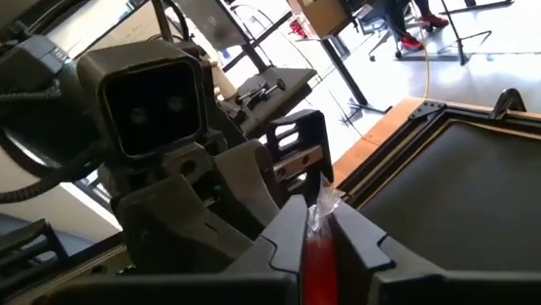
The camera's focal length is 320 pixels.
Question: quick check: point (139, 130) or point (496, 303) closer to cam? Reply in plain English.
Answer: The nearer one is point (496, 303).

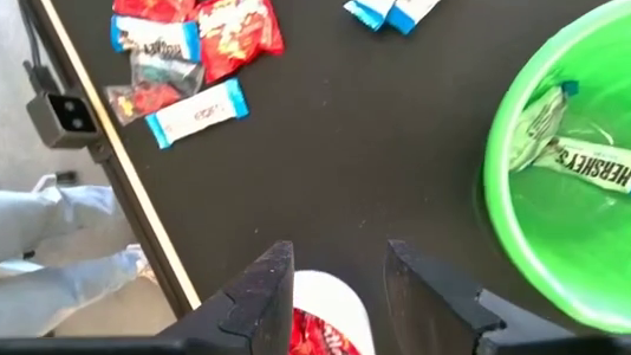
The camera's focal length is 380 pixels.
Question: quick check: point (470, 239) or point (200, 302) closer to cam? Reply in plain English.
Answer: The nearer one is point (470, 239).

